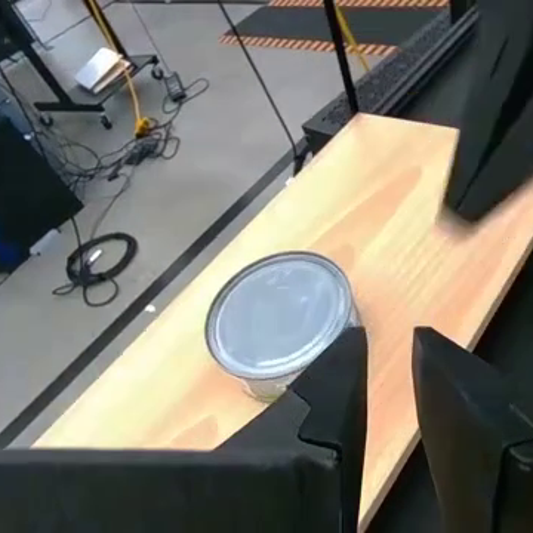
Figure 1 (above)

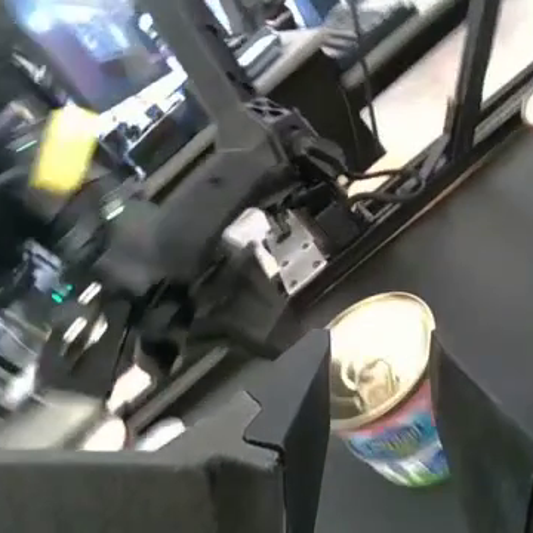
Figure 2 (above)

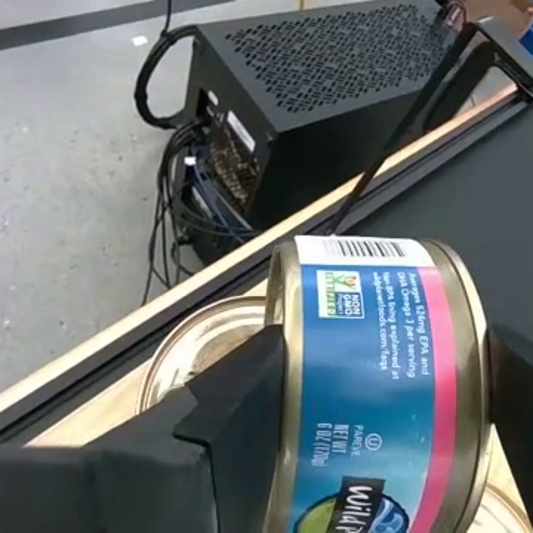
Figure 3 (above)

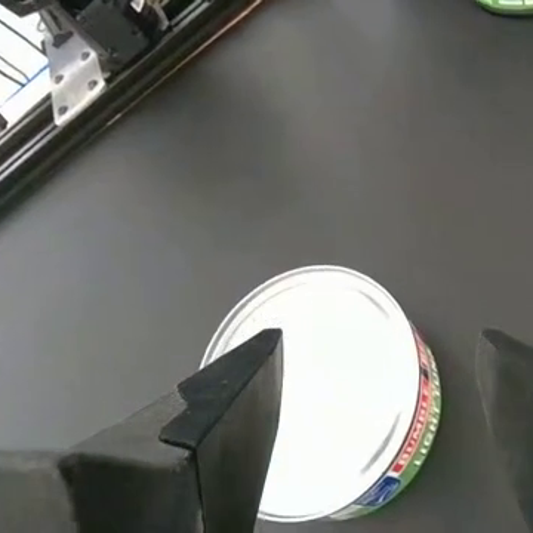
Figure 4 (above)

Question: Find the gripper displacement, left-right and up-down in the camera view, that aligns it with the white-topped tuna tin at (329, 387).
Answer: 14 millimetres to the left, 33 millimetres down.

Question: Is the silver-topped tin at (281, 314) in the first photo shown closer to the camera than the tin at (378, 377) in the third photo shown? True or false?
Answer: False.

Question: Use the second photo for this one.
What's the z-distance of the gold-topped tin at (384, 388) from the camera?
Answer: 229 millimetres.

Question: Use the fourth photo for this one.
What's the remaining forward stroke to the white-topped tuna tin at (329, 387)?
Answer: 36 millimetres.

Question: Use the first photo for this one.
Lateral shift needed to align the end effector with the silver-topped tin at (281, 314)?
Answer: 43 millimetres to the left.

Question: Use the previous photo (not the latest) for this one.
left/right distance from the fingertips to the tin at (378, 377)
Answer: 3 millimetres to the left.

